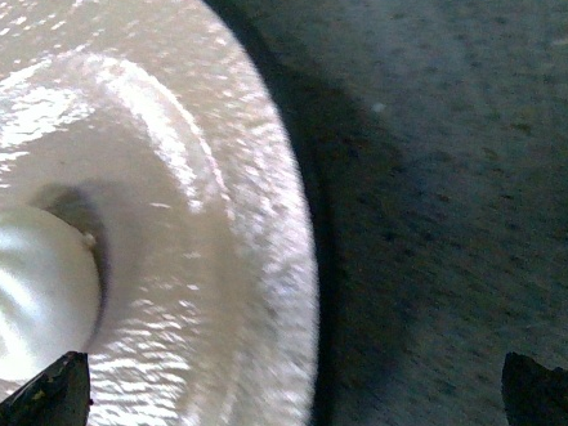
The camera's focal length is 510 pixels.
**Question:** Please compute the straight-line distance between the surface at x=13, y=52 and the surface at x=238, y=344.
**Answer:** About 0.138 metres, straight-line.

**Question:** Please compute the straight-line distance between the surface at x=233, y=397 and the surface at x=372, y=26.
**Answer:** About 0.106 metres, straight-line.

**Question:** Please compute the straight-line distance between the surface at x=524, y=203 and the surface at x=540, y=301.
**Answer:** About 0.023 metres, straight-line.

